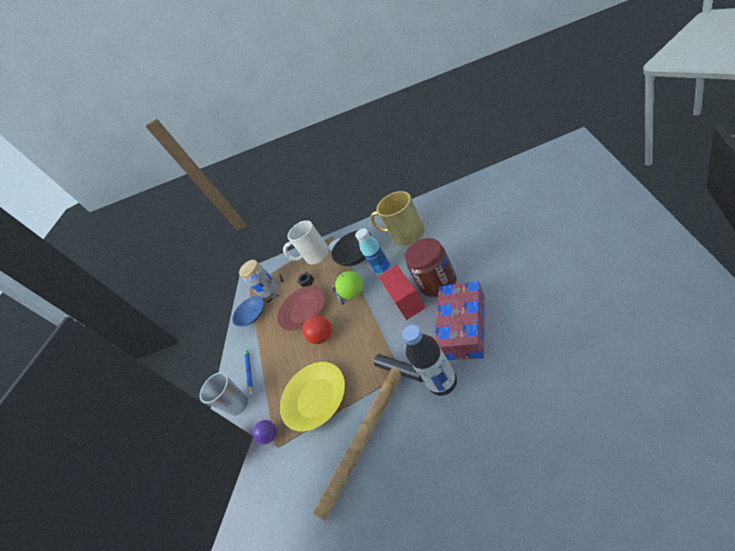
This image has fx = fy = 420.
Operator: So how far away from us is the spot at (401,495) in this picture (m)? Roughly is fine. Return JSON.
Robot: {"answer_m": 0.69}
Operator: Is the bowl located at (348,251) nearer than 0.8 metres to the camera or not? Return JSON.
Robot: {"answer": false}
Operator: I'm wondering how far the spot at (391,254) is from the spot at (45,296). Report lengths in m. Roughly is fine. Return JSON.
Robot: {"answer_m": 2.11}
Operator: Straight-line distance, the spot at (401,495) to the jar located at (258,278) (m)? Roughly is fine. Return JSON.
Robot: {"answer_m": 0.68}
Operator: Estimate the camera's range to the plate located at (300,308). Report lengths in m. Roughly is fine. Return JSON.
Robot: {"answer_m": 1.10}
